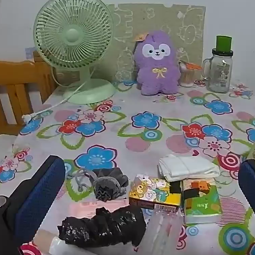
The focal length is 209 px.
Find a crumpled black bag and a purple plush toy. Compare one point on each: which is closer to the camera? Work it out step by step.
Crumpled black bag: at (103, 229), depth ~ 21.6 cm
Purple plush toy: at (157, 64), depth ~ 64.3 cm
Compare the depths: 21.6 < 64.3
Answer: crumpled black bag
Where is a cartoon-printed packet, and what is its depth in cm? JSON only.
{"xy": [153, 195], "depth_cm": 27.6}
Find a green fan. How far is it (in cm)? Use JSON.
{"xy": [74, 44], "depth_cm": 48.6}
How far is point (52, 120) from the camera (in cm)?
50.6
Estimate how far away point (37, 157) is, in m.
0.371
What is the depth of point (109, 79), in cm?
77.5
